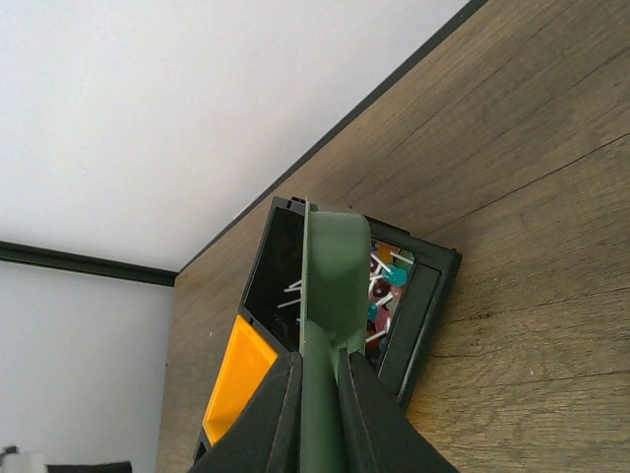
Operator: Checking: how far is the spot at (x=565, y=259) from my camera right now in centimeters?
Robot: Roughly 22.3 cm.
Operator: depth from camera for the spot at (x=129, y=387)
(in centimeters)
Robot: I'd estimate 75.7 cm.
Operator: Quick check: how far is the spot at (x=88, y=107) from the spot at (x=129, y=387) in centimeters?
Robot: Roughly 55.9 cm.
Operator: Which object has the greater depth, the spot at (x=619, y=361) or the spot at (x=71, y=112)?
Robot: the spot at (x=71, y=112)
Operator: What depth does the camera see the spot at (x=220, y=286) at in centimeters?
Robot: Maybe 63.4 cm.
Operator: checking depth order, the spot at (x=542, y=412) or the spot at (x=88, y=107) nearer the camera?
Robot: The spot at (x=542, y=412) is the nearer one.
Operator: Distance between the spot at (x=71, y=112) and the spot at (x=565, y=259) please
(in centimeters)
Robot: I get 50.9 cm.
